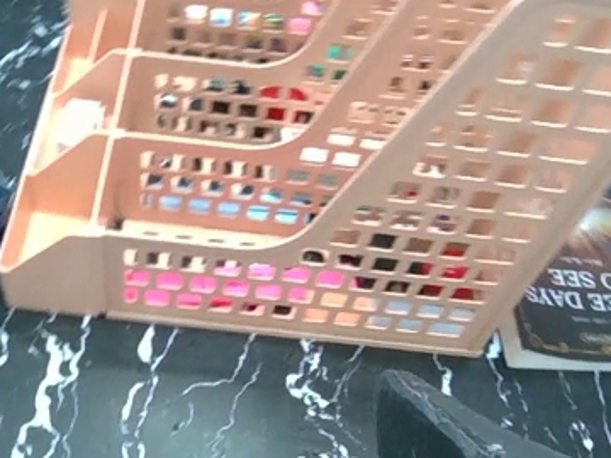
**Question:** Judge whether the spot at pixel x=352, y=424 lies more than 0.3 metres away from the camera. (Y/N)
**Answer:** Y.

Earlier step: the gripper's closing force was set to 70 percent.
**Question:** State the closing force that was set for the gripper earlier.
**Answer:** 70 percent

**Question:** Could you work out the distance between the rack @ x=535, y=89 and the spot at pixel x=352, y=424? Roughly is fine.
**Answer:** Around 0.23 metres.

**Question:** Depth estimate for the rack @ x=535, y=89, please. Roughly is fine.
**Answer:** Around 0.33 metres.

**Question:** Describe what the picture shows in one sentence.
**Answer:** A peach-coloured plastic organiser with grid-patterned sides sits on a black marble-look surface with white veins, next to a dark printed cover at the right.

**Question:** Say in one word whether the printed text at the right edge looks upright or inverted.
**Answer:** Inverted

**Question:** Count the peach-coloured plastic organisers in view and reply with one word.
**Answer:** One

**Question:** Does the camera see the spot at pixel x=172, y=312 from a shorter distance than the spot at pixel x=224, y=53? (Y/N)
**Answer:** Y.

